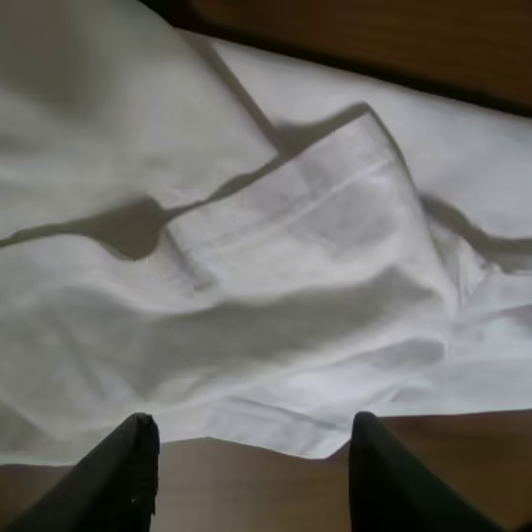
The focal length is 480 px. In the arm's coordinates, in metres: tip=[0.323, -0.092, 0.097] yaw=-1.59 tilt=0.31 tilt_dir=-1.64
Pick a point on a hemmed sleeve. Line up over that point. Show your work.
Hemmed sleeve: pixel (315, 194)
Where the gripper would land: (169, 260)
Gap right in the image ≈ 0.056 m
Gap up in the image ≈ 0.017 m
Image right, in the arm's axes = (cos(yaw), sin(yaw)) = (cos(-1.59), sin(-1.59)) = (-0.019, -1.000)
Image up, in the arm's axes = (-sin(yaw), cos(yaw)) = (1.000, -0.019)
Move = gap right × image right + gap up × image up = 0.056 × (-0.019, -1.000) + 0.017 × (1.000, -0.019) = (0.016, -0.056) m
New position = tip + move = (0.323, -0.092) + (0.016, -0.056) = (0.339, -0.148) m
Length of the move = √(0.016² + (-0.056)²) = 0.058 m
Lined up before the move (within 0.02 m)? 0.058 ≥ 0.02, so no
